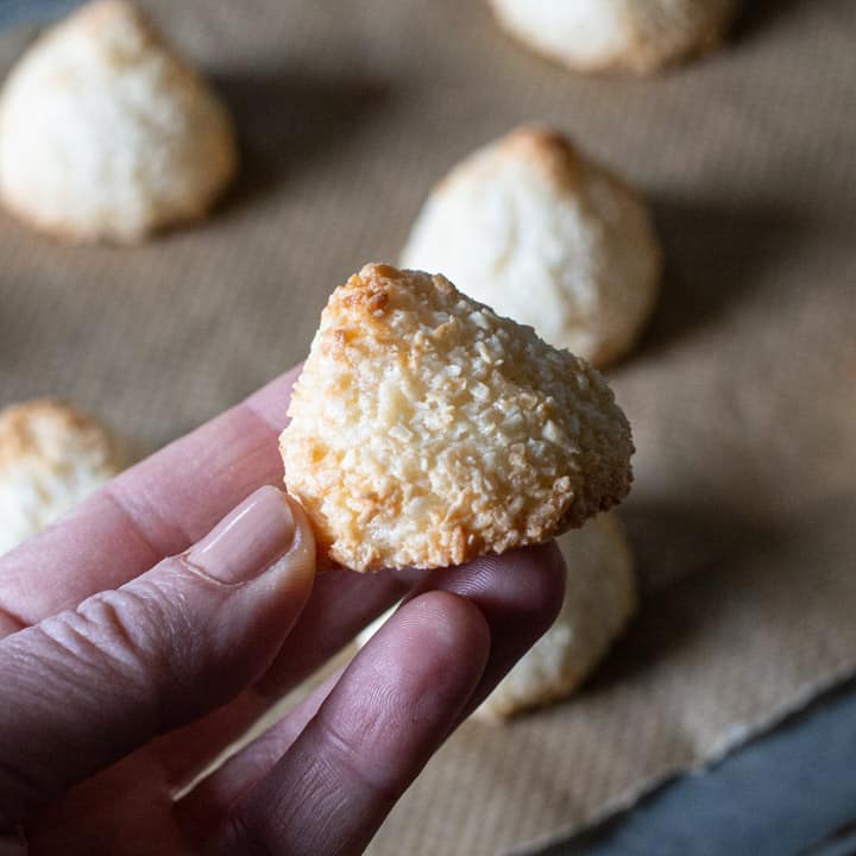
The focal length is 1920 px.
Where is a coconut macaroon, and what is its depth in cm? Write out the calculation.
Location: (445, 428)
Edge pixels: (293, 395), (630, 473)
Apparent span = sqrt((630 - 293)^2 + (473 - 395)^2) = 346 px
True span ≈ 4.2 cm
Depth = focal length * true span / apparent span = 1920 * 4.2 / 346 = 23.3 cm
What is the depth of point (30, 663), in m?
0.217
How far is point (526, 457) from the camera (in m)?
0.231
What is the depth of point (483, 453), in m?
0.231
